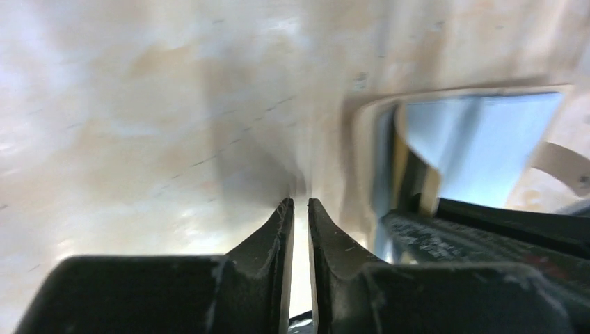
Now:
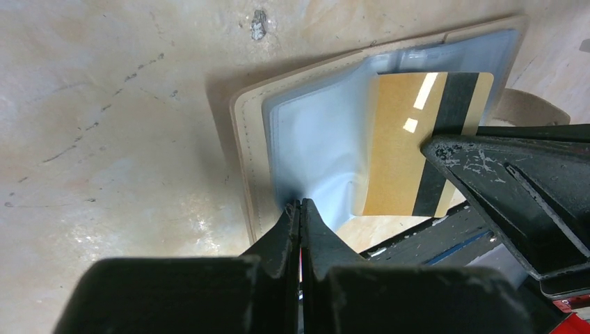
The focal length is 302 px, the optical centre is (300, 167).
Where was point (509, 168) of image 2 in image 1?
moved
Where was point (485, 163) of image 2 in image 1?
moved
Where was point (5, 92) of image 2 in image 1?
[195, 111]
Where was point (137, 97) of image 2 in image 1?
[270, 123]
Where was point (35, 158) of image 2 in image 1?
[191, 161]
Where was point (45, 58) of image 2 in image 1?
[226, 91]
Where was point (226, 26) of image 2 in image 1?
[340, 81]
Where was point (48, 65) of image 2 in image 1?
[226, 95]
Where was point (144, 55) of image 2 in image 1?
[284, 95]
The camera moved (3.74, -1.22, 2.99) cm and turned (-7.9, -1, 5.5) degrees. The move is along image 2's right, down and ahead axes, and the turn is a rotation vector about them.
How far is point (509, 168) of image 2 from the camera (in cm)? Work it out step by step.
In image 1: it moved, so can't triangulate
Depth: about 13.1 cm
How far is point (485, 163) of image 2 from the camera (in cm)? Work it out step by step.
In image 1: it moved, so can't triangulate
Depth: about 13.6 cm
